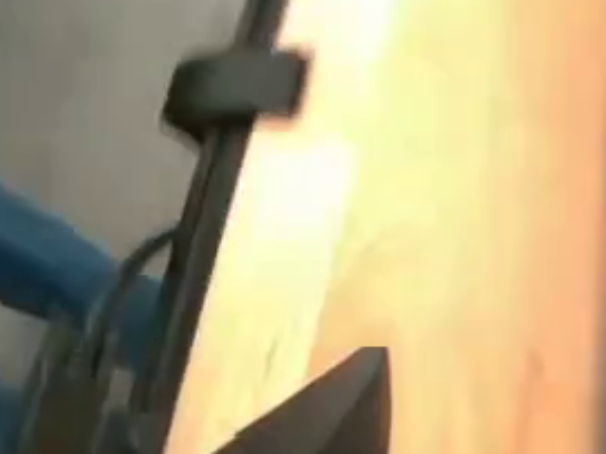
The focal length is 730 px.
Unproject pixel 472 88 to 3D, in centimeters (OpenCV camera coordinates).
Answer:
(5.4, -4.4, 22.7)

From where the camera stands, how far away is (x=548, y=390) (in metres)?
0.18

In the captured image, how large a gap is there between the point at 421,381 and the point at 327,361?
32mm

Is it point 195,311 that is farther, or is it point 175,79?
point 175,79

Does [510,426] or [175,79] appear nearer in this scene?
[510,426]

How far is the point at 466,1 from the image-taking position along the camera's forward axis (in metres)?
0.24

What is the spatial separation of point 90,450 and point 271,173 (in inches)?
4.03

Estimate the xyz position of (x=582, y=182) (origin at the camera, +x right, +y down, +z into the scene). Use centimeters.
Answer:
(7.9, -1.3, 19.6)

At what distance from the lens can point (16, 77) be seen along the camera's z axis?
1.87 metres

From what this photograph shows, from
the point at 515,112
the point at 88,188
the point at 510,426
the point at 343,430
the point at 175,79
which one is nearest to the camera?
the point at 343,430

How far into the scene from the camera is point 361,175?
238mm

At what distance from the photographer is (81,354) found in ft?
0.76

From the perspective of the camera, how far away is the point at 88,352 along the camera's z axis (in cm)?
23.4

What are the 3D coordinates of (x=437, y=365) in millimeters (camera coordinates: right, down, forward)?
(38, 39, 200)

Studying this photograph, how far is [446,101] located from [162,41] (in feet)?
4.87

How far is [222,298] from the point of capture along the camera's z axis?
25.0cm

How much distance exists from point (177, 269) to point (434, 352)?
10.2cm

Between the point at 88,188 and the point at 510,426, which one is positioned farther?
the point at 88,188

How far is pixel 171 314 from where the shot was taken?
25.7 cm

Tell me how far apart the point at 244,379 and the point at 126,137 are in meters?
1.40

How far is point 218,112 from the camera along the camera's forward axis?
27.4 centimetres

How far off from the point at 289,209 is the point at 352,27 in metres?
0.07

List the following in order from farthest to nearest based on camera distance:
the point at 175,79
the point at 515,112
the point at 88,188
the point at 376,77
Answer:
the point at 88,188
the point at 175,79
the point at 376,77
the point at 515,112
